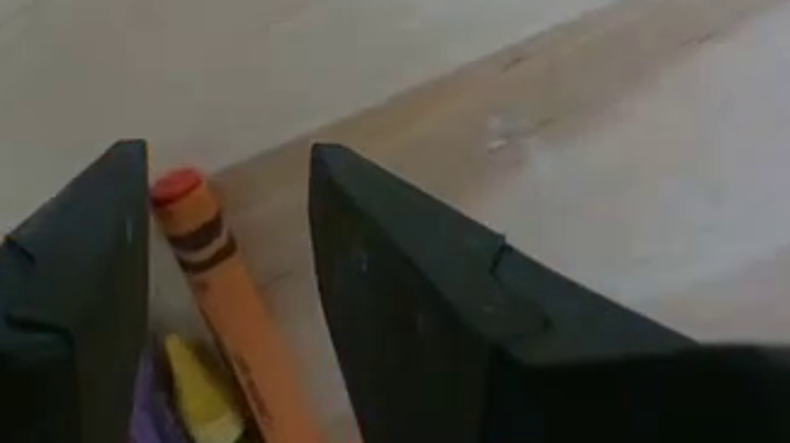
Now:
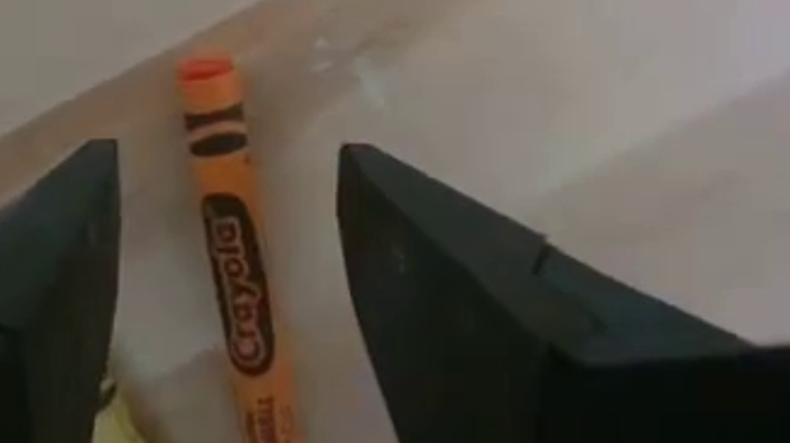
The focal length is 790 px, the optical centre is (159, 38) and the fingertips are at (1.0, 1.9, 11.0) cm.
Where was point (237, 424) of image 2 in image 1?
out of view
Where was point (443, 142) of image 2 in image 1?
[606, 224]
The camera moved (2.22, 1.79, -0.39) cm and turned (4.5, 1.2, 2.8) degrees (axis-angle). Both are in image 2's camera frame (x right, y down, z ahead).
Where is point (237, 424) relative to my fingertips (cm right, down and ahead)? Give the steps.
Same point in image 1: out of view, so can't triangulate
Depth ≈ 12.8 cm
Right of the camera = (x - centre x) × depth / focal length = (237 - 159) × 12.8 / 790 = 1.3 cm
Down from the camera = (y - centre y) × depth / focal length = (424 - 38) × 12.8 / 790 = 6.3 cm
From the fingertips = (right, down, depth) - fingertips = (1.3, 6.3, 12.8) - (1.0, 1.9, 11.0) = (0.3, 4.4, 1.8) cm
Between the fingers? no
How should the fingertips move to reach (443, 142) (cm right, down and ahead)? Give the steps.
Same point in image 1: (606, 224)
Lens distortion: small
Corrected for the turn = (606, 224) rotated by (-4.5, -1.2, -2.8) degrees = (603, 266)
Shift in x = 603 - 443 = 160 px
Pixels from centre = 603 - 159 = 444 px
Depth = (focal length × move right - pixels from centre × move ahead) / shift = (790 × 2.22 - 444 × (-0.39)) / 160 = (1753.8 - (-173.16)) / 160 = 1926.96 / 160 = 12.0 cm
Right of the camera = (x - centre x) × depth / focal length = (443 - 159) × 12.0 / 790 = 4.3 cm
Down from the camera = (y - centre y) × depth / focal length = (142 - 38) × 12.0 / 790 = 1.6 cm
From the fingertips = (right, down, depth) - fingertips = (4.3, 1.6, 12.0) - (1.0, 1.9, 11.0) = (3.3, -0.3, 1.0) cm
Between the fingers? maybe
